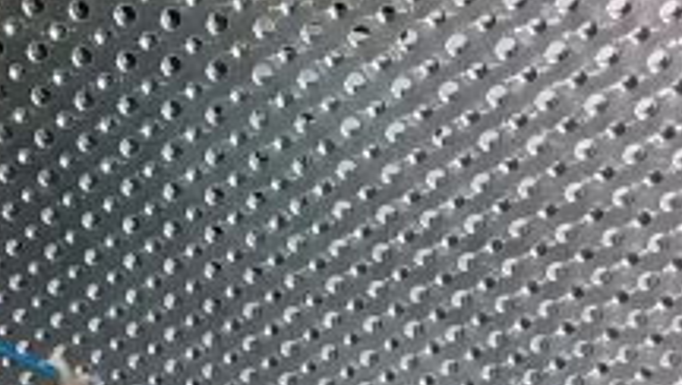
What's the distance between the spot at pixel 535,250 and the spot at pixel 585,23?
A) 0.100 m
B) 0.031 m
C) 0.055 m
A

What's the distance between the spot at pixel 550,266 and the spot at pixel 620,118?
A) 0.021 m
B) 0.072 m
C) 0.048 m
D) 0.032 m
B

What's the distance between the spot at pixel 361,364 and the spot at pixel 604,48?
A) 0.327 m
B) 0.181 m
B

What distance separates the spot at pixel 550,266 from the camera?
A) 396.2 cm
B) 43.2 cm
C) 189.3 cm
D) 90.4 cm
B

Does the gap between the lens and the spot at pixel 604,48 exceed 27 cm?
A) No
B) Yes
B

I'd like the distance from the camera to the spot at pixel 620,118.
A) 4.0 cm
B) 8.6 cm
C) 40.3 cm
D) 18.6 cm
C

